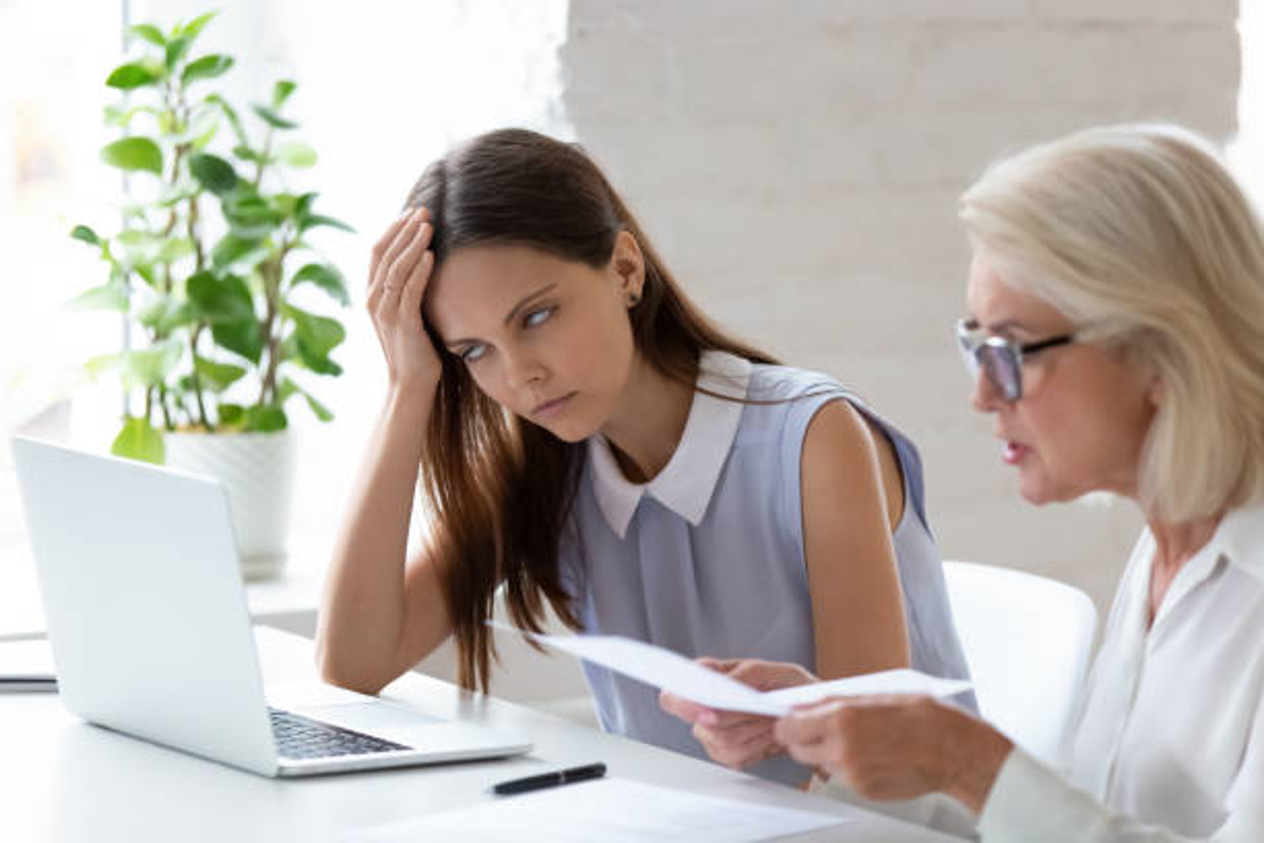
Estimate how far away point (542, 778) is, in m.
2.47
